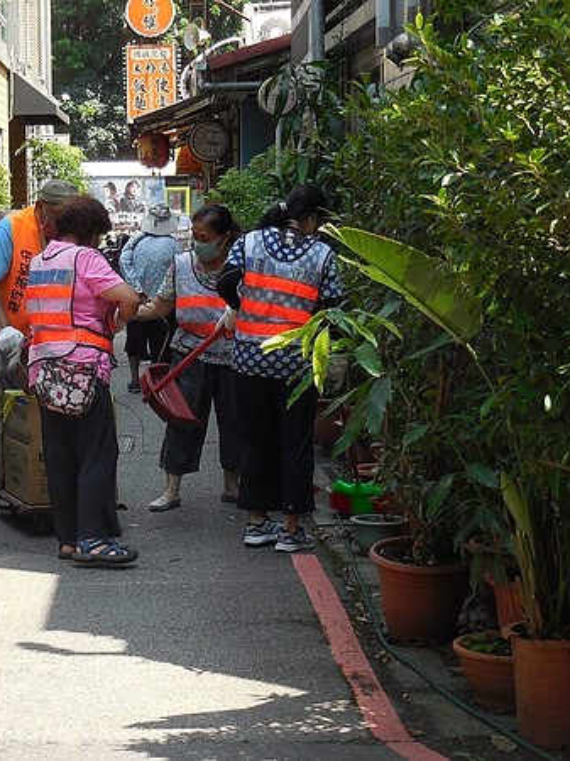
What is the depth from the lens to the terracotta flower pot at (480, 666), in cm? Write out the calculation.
Edges: (477, 631), (501, 712)
Actual size across the line of sight ≈ 30.4 cm
Size in the image = √((501 - 477)² + (712 - 631)²) = 84 px
Focal length ≈ 1520 px
Depth = focal length × actual size / size in the image = 1520 × 30.4 / 84 = 550.1 cm
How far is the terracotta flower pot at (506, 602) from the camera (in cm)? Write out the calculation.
Edges: (492, 580), (502, 630)
Actual size across the line of sight ≈ 18.8 cm
Size in the image = √((502 - 492)² + (630 - 580)²) = 51 px
Depth = focal length × actual size / size in the image = 1520 × 18.8 / 51 = 560.3 cm
